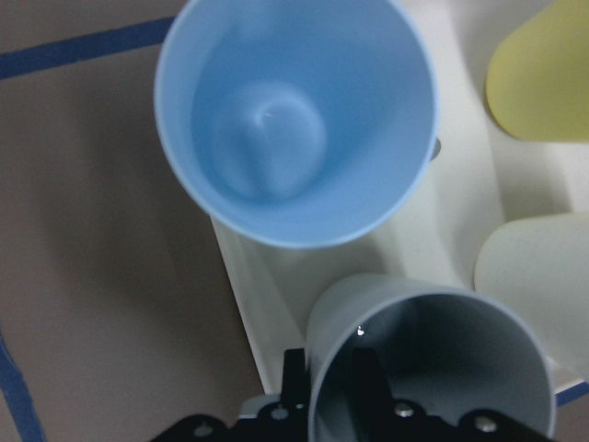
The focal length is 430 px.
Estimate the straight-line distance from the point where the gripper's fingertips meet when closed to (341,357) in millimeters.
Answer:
36

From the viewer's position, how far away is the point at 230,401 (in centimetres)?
19.8

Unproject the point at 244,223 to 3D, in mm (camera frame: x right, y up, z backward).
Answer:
(-15, 0, -120)

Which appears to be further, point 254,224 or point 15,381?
point 15,381

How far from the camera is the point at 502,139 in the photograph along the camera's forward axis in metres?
0.215

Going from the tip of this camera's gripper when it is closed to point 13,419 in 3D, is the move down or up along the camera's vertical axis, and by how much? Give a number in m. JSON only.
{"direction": "down", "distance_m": 0.026}

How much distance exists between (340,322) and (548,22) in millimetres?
136

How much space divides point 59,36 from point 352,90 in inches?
4.85

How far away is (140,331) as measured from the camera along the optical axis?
18.8 centimetres

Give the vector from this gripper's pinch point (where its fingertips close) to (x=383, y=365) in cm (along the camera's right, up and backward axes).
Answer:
(2.8, -1.0, -4.2)

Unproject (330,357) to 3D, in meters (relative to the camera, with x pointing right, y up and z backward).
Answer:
(0.010, -0.038, -0.121)

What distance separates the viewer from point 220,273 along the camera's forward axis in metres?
0.194

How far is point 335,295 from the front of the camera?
0.582ft

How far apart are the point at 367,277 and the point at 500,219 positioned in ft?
0.274

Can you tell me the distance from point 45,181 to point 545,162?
237mm

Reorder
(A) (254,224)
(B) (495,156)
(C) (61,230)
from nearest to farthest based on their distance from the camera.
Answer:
(A) (254,224) → (C) (61,230) → (B) (495,156)

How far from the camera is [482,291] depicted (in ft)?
0.675

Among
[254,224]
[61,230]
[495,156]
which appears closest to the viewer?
[254,224]

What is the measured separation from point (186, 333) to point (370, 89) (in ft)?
0.426

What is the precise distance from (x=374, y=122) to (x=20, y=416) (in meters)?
0.189

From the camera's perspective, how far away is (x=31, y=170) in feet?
0.573

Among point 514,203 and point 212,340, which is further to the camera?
point 514,203

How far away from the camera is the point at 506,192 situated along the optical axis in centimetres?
21.7

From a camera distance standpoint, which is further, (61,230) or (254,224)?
(61,230)

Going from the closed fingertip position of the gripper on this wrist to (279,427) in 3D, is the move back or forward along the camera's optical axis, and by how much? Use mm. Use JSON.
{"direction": "back", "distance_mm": 52}

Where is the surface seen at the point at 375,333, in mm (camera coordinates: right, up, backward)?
(37, -52, -201)

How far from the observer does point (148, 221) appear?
185 millimetres
